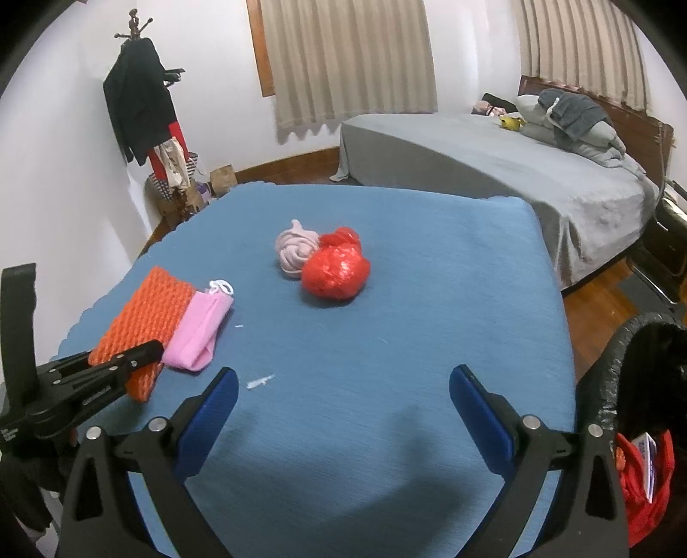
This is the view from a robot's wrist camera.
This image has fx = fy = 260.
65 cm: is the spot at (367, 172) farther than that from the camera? Yes
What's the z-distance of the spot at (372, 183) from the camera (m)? I'd estimate 1.51 m.
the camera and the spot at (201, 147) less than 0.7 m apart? No
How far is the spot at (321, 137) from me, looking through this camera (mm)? 2077 mm or so.
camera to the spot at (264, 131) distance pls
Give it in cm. Around 190 cm.
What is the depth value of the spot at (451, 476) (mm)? Close to 110 mm.
